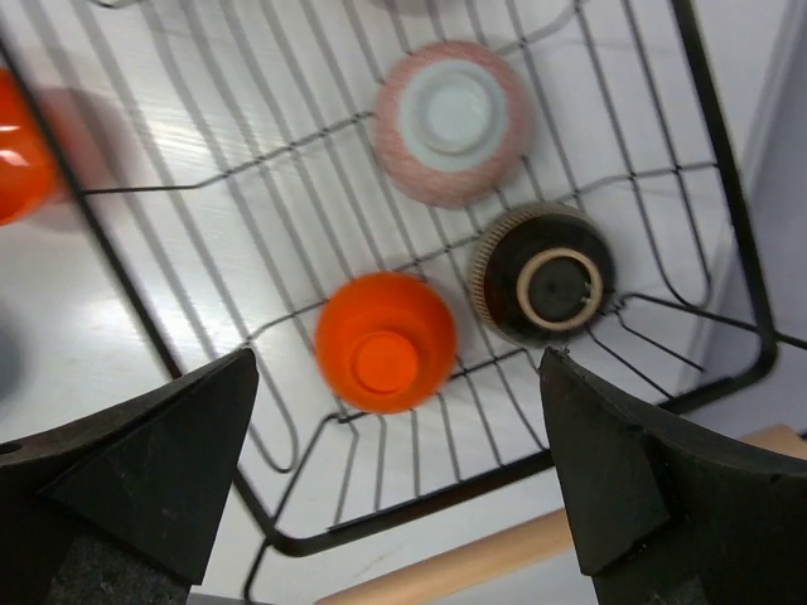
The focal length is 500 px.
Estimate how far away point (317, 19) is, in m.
0.360
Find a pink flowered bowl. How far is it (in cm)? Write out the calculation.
Location: (452, 107)
Endpoints: (386, 168), (516, 75)
Size in pixels = √((516 - 386)² + (168 - 75)²) = 160 px
Real size ≈ 10.4 cm
Depth = focal length · real size / size in pixels = 500 · 10.4 / 160 = 32.5 cm
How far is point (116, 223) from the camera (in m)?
0.394
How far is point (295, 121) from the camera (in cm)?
37.5
